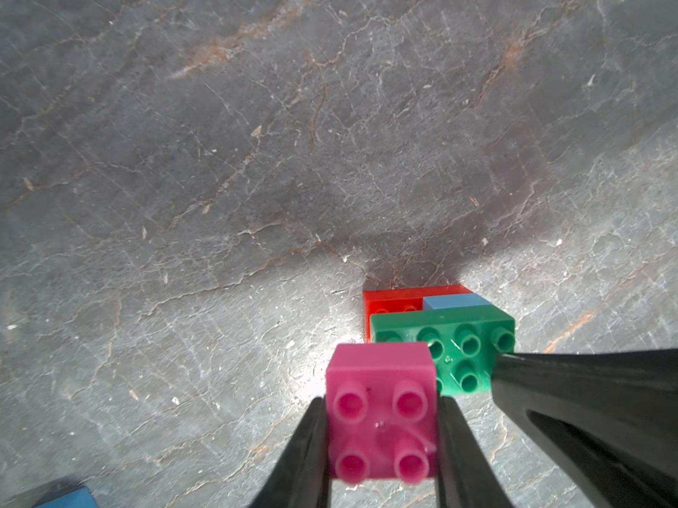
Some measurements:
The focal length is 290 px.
Distance of the pink brick near (380, 384) from the gripper fingertips?
[a] 1.8 inches
[b] 0.8 inches
[b]
